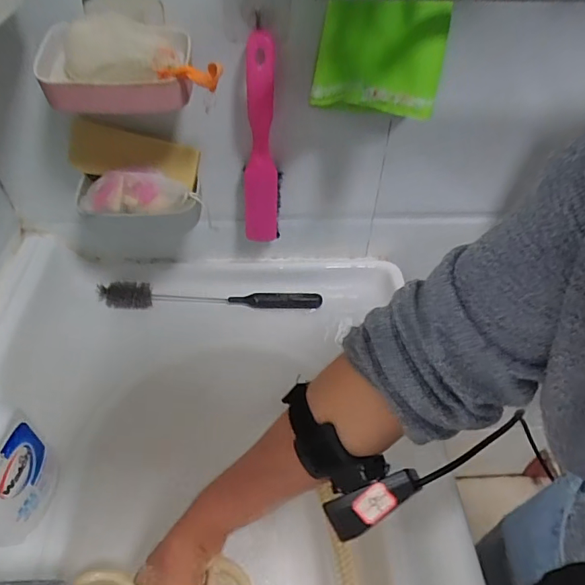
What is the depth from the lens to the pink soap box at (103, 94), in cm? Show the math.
Edges: (33, 61), (189, 61)
True size across the line of sight ≈ 13.5 cm
Size in pixels = 189 - 33 = 156 px
Focal length ≈ 470 px
Distance = focal length * true size / size in pixels = 470 * 13.5 / 156 = 40.7 cm
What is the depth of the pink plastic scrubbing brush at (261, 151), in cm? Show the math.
Edges: (261, 29), (260, 241)
True size across the line of sight ≈ 23.6 cm
Size in pixels = sqrt((261 - 260)^2 + (241 - 29)^2) = 212 px
Distance = focal length * true size / size in pixels = 470 * 23.6 / 212 = 52.3 cm
